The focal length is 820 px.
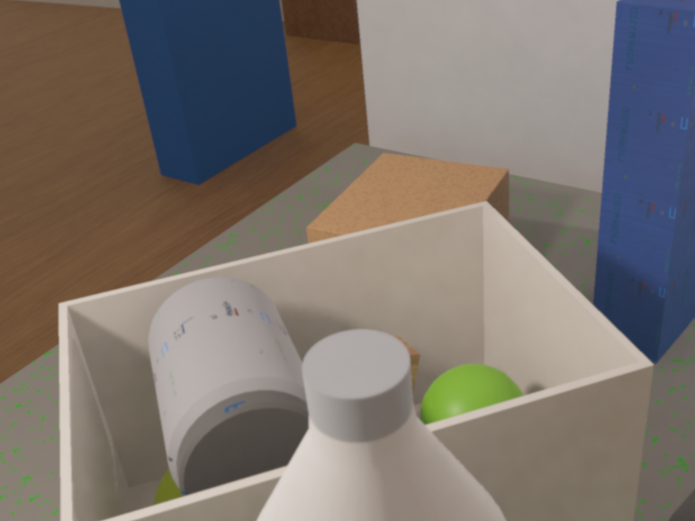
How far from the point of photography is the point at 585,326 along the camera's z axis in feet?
1.563

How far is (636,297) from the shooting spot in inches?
25.98

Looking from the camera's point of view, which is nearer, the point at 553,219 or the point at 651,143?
the point at 651,143

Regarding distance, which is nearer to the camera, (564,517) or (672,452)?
(564,517)

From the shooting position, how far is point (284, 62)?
2751 millimetres

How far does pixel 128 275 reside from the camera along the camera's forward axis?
2.144m

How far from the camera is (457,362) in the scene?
25.64 inches

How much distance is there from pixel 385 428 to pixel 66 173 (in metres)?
2.708

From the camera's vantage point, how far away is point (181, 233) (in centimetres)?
231.0

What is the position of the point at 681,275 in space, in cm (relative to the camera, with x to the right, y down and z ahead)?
(26.7, 1.2, 65.5)

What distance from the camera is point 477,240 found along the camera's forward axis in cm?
59.8

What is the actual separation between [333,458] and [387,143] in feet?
3.100

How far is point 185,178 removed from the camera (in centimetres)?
258.0

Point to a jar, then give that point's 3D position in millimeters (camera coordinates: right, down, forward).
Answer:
[225, 384], at (-62, 63, 415)

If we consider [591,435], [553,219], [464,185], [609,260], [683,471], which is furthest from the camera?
[553,219]

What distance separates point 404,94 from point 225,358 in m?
0.721

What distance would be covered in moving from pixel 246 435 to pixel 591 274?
488mm

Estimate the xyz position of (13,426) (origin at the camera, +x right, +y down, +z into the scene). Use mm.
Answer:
(-280, 139, 690)
